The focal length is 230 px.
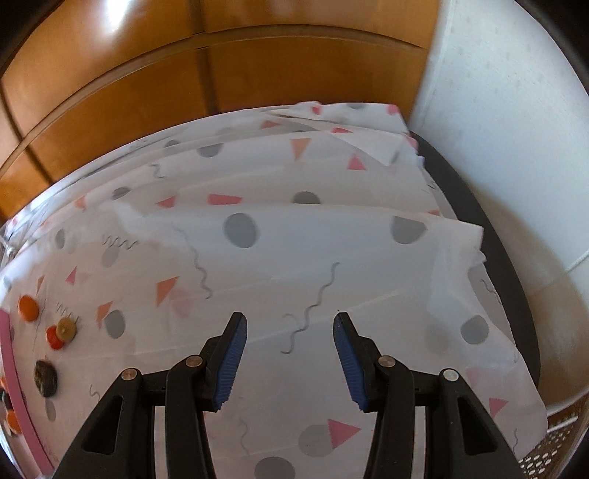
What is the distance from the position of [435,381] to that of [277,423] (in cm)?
12.7

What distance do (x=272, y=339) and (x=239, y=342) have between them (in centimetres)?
7.5

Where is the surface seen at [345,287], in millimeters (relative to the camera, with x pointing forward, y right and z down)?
(183, 46, 25)

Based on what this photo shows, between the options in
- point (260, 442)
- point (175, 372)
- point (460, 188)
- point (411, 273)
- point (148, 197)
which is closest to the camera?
point (175, 372)

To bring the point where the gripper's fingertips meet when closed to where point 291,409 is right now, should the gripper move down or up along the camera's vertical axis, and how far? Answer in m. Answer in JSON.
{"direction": "down", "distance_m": 0.079}

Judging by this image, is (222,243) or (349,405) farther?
(222,243)

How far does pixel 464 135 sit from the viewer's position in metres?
0.261

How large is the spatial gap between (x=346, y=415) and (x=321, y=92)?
0.425 m

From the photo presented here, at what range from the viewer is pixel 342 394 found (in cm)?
14.9

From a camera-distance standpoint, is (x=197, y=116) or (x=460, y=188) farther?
(x=197, y=116)

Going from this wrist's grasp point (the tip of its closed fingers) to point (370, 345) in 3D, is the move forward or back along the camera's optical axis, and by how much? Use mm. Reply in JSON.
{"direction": "back", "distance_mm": 44}

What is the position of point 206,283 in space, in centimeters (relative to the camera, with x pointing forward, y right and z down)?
(19.2, -7.4, 2.3)

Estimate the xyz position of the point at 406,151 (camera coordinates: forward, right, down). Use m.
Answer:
(0.257, 0.160, -0.145)

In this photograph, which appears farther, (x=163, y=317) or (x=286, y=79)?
(x=286, y=79)

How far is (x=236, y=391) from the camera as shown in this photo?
0.149 meters

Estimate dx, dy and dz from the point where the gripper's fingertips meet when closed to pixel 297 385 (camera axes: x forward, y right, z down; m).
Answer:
(0.023, 0.005, 0.061)

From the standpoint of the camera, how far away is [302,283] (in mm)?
188

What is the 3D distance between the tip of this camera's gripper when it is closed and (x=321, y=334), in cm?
5.4

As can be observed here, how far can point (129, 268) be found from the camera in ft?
0.654

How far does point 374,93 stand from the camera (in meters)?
0.310

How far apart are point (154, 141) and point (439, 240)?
0.400m

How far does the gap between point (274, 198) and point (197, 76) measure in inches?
9.14

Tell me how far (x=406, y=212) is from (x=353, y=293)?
0.081m

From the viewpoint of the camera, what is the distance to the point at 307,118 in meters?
0.274

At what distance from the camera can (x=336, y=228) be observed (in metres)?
0.171

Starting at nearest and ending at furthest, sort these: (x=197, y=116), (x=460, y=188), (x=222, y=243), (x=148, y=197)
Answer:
(x=222, y=243)
(x=148, y=197)
(x=460, y=188)
(x=197, y=116)

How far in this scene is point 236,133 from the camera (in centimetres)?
29.4
